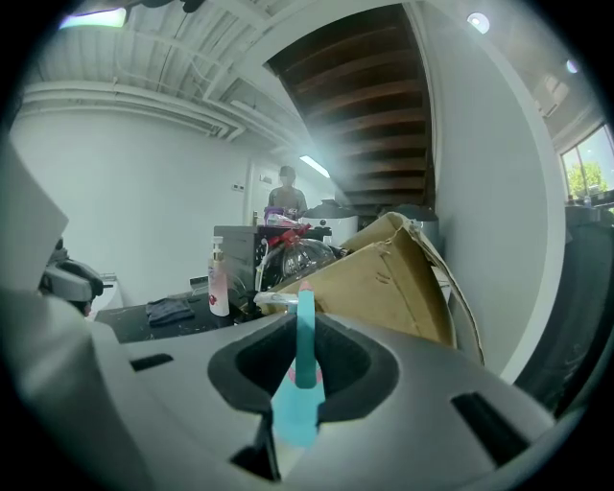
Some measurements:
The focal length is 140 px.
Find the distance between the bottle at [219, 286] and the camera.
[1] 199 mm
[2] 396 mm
[2] 396 mm
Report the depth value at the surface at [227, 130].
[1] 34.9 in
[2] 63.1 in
[2] 63.1 in
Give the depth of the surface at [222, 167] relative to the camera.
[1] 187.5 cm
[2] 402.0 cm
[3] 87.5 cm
[1] 187.5 cm
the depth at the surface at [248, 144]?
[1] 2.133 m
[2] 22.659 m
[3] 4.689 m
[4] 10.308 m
[1] 2.133 m
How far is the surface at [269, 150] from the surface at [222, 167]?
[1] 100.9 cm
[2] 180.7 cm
[1] 100.9 cm
